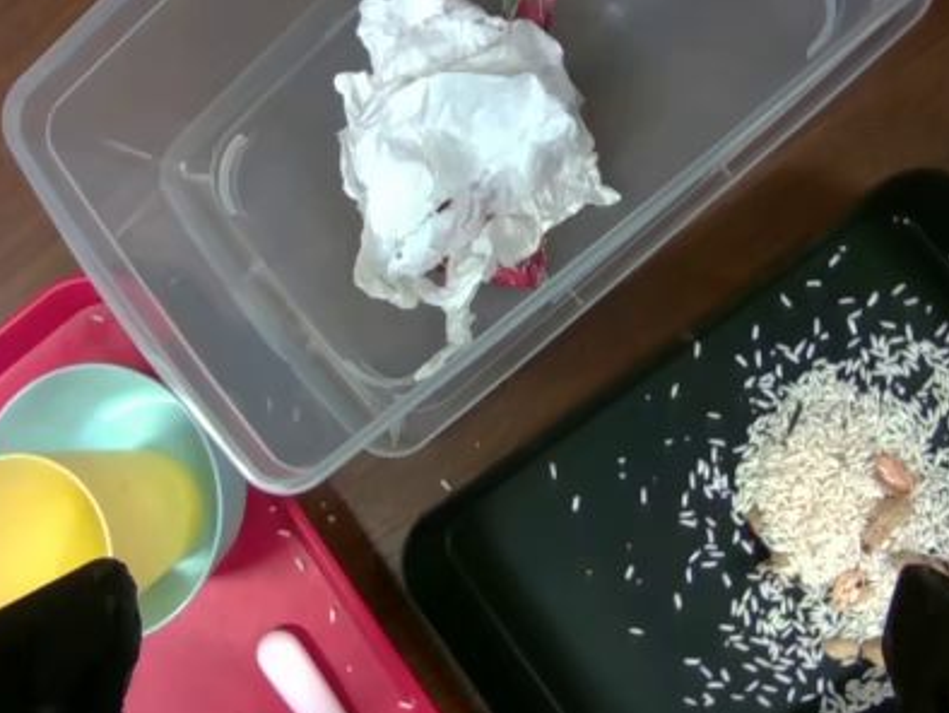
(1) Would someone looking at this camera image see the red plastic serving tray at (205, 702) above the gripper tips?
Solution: No.
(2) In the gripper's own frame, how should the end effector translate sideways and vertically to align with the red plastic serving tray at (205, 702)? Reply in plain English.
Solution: To center the red plastic serving tray at (205, 702) on the tool axis, the gripper moves 5.8 inches to the left and 9.9 inches down.
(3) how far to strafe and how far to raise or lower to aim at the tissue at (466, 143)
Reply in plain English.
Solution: Shift it 0.8 inches to the left and 0.1 inches up.
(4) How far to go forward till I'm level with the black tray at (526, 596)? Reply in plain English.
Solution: 7.7 inches in the pointing direction.
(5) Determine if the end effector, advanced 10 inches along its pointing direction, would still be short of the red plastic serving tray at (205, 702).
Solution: no
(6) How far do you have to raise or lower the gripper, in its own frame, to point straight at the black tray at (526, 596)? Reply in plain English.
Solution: In gripper coordinates, the vertical correction needed to align with the black tray at (526, 596) is 7.5 inches down.
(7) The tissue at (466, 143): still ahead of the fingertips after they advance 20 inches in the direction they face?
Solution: no
